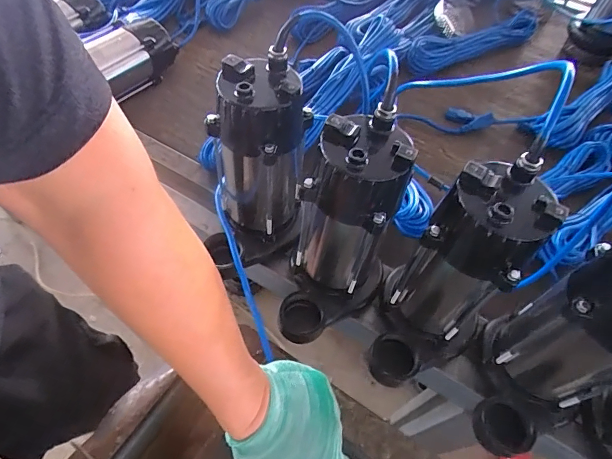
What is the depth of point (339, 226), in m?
0.363
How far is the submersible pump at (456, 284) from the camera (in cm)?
39.8
